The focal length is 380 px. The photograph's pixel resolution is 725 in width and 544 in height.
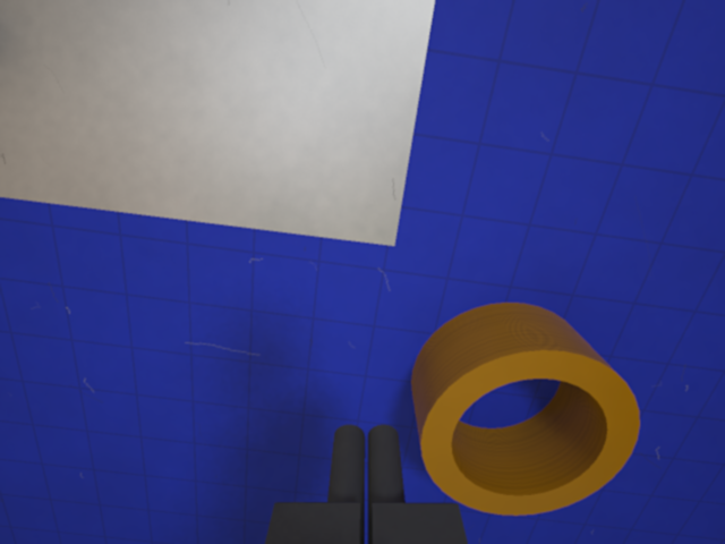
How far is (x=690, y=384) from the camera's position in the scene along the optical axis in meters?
0.23

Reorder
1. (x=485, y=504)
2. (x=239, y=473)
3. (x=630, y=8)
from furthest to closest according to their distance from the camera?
(x=239, y=473), (x=485, y=504), (x=630, y=8)

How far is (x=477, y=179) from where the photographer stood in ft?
0.63

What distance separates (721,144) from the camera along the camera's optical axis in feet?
0.60

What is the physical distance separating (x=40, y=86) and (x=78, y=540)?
12.76 inches

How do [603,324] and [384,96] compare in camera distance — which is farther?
[603,324]

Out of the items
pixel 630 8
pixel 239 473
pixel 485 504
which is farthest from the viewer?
pixel 239 473

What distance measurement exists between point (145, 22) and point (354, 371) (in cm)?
20.3

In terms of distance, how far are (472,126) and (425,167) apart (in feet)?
0.09

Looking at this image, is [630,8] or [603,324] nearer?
[630,8]

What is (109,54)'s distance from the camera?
6.81 inches

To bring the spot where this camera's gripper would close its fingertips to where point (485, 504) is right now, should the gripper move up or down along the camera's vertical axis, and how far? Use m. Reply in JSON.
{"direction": "down", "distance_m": 0.076}

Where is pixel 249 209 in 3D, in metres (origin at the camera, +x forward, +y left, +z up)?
(0.198, 0.058, 0.032)

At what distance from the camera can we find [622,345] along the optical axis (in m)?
0.23

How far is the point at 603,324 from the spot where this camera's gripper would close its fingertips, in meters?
0.17

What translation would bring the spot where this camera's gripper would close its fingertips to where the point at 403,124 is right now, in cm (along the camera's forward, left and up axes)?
(6.5, -1.8, 12.0)

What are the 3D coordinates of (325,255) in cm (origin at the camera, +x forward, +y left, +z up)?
(20.7, 2.0, 0.9)

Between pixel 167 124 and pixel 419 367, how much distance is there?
0.18 m

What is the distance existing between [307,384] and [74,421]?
0.521 ft

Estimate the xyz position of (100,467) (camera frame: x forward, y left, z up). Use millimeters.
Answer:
(268, 183, -136)

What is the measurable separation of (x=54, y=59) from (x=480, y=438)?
0.30 metres

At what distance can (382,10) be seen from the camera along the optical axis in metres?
0.17

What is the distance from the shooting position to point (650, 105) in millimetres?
177

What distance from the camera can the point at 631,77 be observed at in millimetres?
173

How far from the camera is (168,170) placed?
191mm

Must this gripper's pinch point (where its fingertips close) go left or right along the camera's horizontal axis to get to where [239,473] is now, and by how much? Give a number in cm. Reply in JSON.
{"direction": "left", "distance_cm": 8.7}
